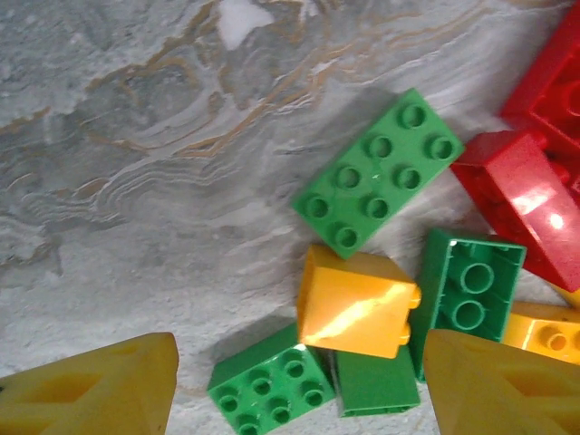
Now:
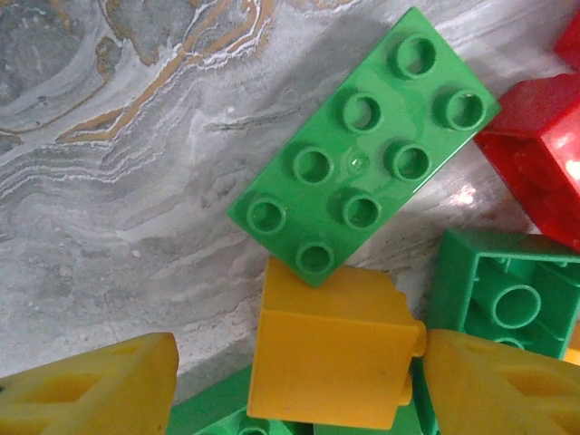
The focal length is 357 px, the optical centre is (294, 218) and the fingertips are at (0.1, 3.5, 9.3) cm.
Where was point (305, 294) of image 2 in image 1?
[338, 262]
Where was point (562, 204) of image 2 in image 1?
[505, 213]
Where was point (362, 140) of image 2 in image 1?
[380, 164]
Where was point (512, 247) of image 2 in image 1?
[474, 238]
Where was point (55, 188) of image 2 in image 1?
[166, 187]
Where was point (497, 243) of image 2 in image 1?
[465, 236]
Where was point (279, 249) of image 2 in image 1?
[324, 231]
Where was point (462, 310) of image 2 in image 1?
[441, 278]
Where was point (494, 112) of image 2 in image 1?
[460, 151]
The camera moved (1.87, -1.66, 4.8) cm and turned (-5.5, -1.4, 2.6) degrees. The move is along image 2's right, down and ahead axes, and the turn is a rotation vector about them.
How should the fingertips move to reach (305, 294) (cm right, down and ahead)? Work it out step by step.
Same point in image 1: (338, 262)
Lens distortion: small
Without the rotation = (338, 262) rotated by (5.5, 1.4, -2.6) degrees = (348, 225)
Shift in y = 225 − 294 = -69 px
Pixels from centre = 225 − 218 = 7 px
Depth = (focal length × move down − pixels from centre × move ahead) / shift = (357 × (-1.66) − 7 × 4.8) / (-69) = (-592.62 − 33.6) / (-69) = -626.22 / (-69) = 9.1 cm
Right of the camera = (x − centre x) × depth / focal length = (305 − 294) × 9.1 / 357 = 0.3 cm
Down from the camera = (y − centre y) × depth / focal length = (294 − 218) × 9.1 / 357 = 1.9 cm
From the fingertips = (right, down, depth) − fingertips = (0.3, 1.9, 9.1) − (0.1, 3.5, 9.3) = (0.2, -1.6, -0.2) cm
Would closing now pinch that exact spot? maybe
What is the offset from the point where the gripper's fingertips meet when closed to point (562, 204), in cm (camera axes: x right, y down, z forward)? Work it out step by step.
Same point in image 1: (505, 213)
Lens distortion: small
Without the rotation = (505, 213) rotated by (5.5, 1.4, -2.6) degrees = (517, 168)
Shift in x = 517 − 562 = -45 px
Pixels from centre = 517 − 294 = 223 px
Depth = (focal length × move right − pixels from centre × move ahead) / shift = (357 × 1.87 − 223 × 4.8) / (-45) = (667.59 − 1070.4) / (-45) = -402.81 / (-45) = 9.0 cm
Right of the camera = (x − centre x) × depth / focal length = (562 − 294) × 9.0 / 357 = 6.8 cm
Down from the camera = (y − centre y) × depth / focal length = (204 − 218) × 9.0 / 357 = -0.4 cm
From the fingertips = (right, down, depth) − fingertips = (6.8, -0.4, 9.0) − (0.1, 3.5, 9.3) = (6.7, -3.9, -0.3) cm
Would closing now pinch that exact spot? no
